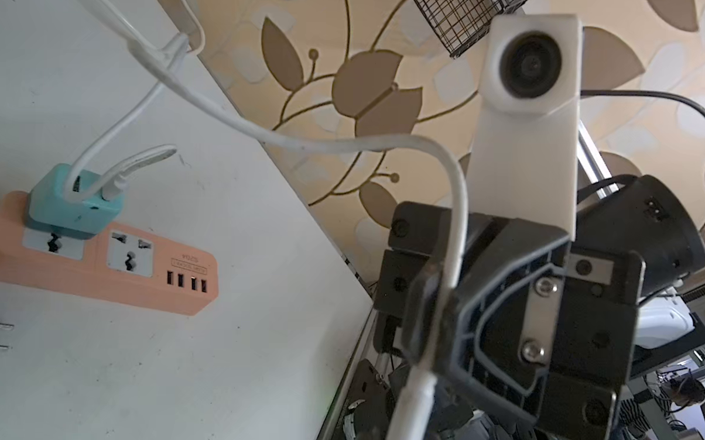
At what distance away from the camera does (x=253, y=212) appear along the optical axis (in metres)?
0.532

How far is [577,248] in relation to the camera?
0.539 ft

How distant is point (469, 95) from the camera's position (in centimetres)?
60.9

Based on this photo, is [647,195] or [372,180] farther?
[372,180]

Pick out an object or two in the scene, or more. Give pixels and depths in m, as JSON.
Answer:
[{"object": "teal charger", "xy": [71, 210], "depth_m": 0.276}, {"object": "orange power strip", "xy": [94, 270], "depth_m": 0.303}]

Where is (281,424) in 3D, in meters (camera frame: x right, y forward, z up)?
(-0.068, 0.396, -0.191)

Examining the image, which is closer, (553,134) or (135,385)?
(553,134)

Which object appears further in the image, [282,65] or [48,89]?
[282,65]

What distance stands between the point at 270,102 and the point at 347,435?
0.511 meters

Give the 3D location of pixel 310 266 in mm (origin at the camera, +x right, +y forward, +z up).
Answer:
(-56, 571, -63)

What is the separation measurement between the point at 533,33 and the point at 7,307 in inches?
13.53

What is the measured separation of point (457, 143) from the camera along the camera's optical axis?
63.6 cm

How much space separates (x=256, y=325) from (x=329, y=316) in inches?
5.27

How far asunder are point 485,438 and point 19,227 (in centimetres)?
77.2

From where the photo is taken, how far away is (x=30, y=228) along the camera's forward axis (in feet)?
0.938

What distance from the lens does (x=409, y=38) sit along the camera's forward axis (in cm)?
61.0

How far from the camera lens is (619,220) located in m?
0.213

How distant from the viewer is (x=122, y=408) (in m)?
0.299
